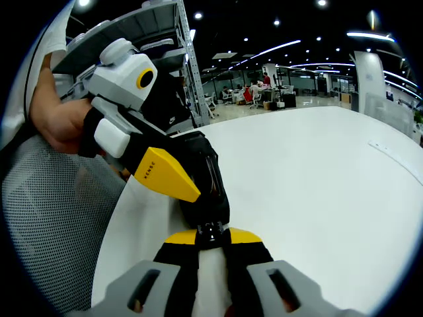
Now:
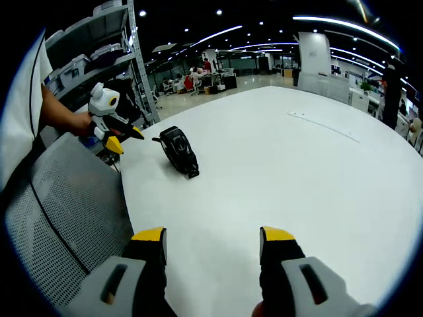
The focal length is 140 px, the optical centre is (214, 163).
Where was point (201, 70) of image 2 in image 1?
[262, 84]
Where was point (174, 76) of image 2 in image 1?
[234, 86]
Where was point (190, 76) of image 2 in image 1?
[250, 88]
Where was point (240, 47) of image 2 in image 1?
[299, 64]
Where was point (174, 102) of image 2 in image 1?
[232, 112]
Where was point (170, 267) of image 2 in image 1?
out of view
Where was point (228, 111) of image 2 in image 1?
[294, 127]
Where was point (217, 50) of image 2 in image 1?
[277, 65]
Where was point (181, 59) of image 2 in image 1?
[242, 70]
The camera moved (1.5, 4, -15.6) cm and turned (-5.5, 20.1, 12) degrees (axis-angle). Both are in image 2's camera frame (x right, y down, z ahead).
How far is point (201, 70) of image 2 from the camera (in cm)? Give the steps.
Match in image 1: (262, 84)
Lens distortion: too large to triangulate
Estimated depth ~ 444.3 cm
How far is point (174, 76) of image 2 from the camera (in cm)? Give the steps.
Match in image 1: (234, 86)
Lens distortion: too large to triangulate
Estimated depth ~ 513.9 cm
